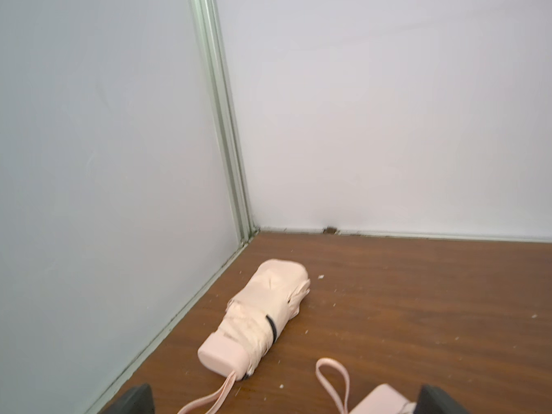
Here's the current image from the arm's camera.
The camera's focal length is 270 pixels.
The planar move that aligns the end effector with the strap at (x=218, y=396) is 2.1in to the left and 5.6in down.
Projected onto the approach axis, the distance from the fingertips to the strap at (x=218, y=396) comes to 3.8in.
